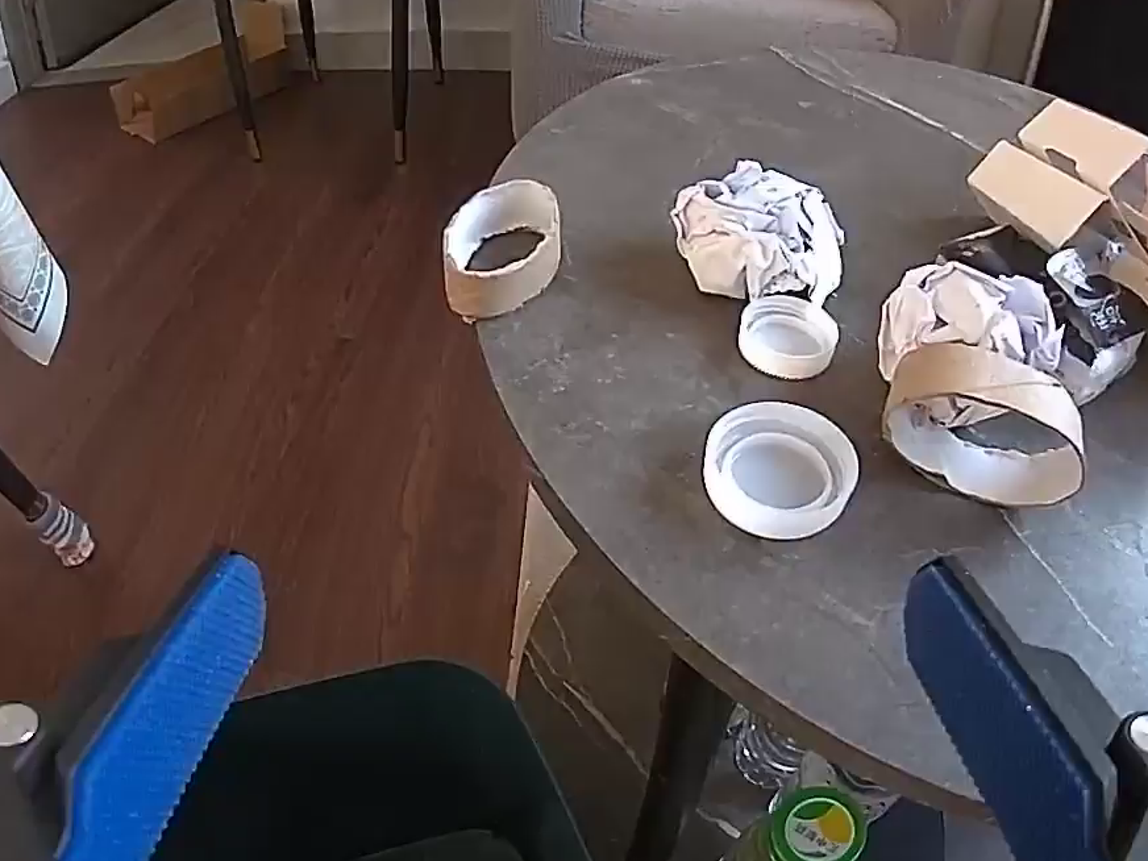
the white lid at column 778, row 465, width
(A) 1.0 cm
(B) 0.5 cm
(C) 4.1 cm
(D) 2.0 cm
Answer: C
